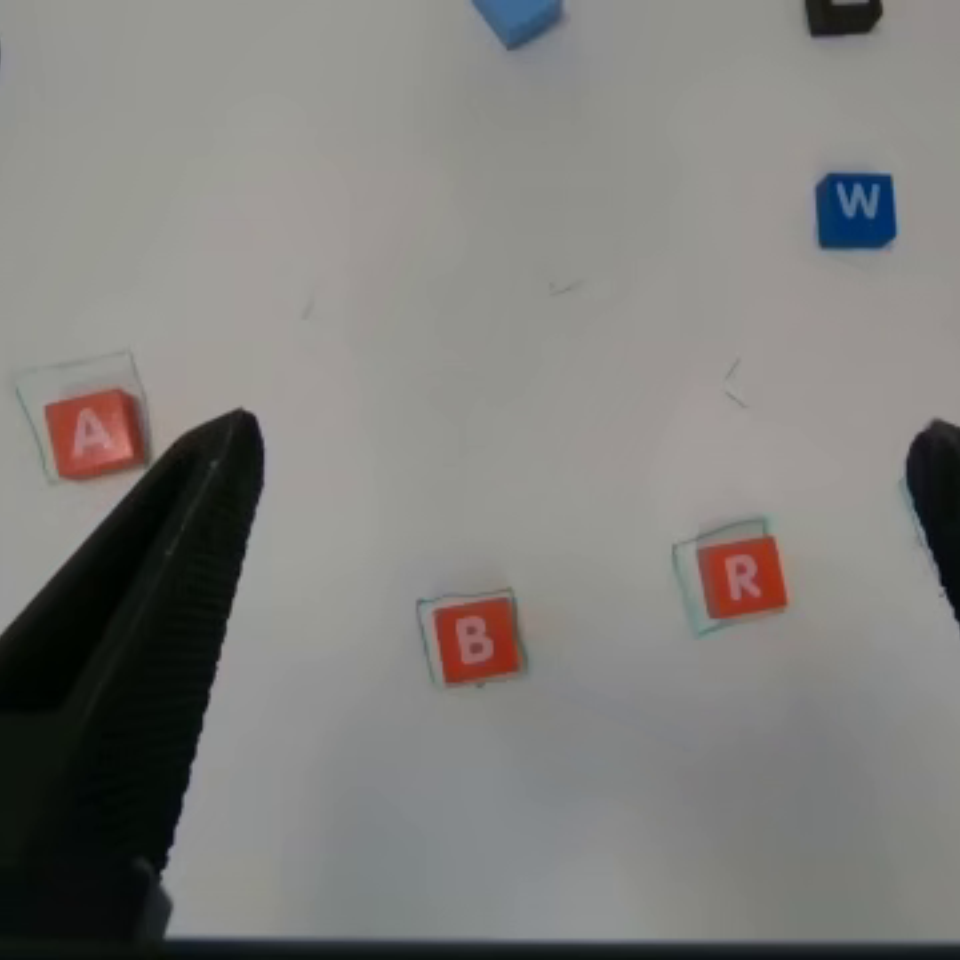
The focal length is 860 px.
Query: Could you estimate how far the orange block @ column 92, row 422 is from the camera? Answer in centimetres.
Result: 33.2
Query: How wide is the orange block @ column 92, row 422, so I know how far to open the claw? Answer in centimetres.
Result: 3.4
